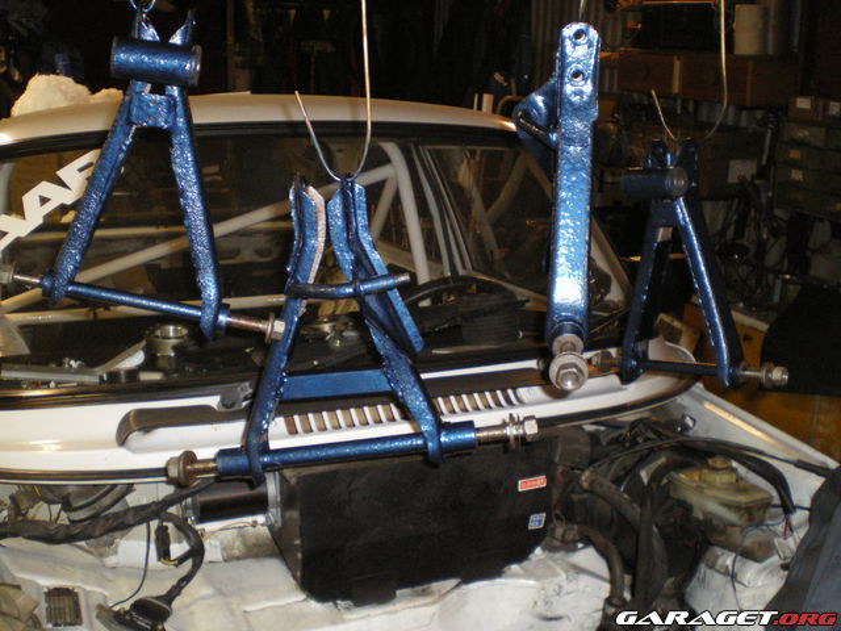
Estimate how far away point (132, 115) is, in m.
0.862
